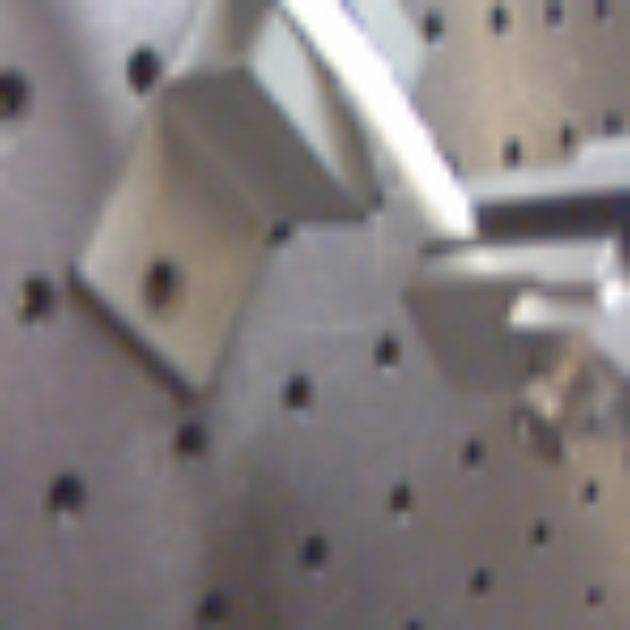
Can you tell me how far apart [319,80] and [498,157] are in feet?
0.29

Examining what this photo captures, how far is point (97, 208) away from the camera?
143 millimetres

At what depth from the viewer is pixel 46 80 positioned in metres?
0.14

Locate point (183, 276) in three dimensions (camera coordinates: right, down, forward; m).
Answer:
(-0.023, -0.005, 0.152)

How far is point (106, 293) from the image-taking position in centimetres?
14.2

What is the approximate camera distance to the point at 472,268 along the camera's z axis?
0.411 ft

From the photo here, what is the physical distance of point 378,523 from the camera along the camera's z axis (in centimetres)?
19.1

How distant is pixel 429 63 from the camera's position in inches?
7.72

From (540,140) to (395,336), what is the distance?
2.51 inches

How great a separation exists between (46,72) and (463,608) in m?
0.14

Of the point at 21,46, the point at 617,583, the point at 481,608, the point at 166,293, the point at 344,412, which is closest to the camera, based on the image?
the point at 21,46

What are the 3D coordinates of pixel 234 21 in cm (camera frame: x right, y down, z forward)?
(-1.4, -3.9, 15.4)

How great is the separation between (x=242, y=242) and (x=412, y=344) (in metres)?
0.05

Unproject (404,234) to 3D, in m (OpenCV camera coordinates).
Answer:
(0.019, -0.013, 0.193)

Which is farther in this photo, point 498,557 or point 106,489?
point 498,557

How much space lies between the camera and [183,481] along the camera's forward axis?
0.16 m

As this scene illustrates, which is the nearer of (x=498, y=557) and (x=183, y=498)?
(x=183, y=498)

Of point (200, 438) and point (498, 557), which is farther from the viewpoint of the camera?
point (498, 557)

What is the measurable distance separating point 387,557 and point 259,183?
0.07 meters

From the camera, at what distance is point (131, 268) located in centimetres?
14.5

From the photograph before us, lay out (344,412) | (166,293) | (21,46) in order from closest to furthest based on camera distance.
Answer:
(21,46) → (166,293) → (344,412)

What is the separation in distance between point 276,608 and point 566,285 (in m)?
0.09

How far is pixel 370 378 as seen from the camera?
187 millimetres
